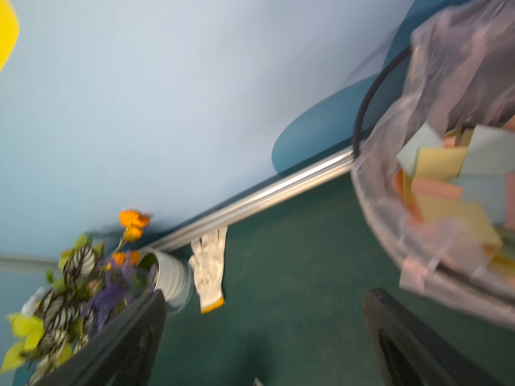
1. In the direction the gripper is pointing, how far off is the yellow sticky note at 438,162 in centimetres? Round it.
19 cm
2. Does the yellow sticky note at 438,162 lie left or right of the jaws?
right
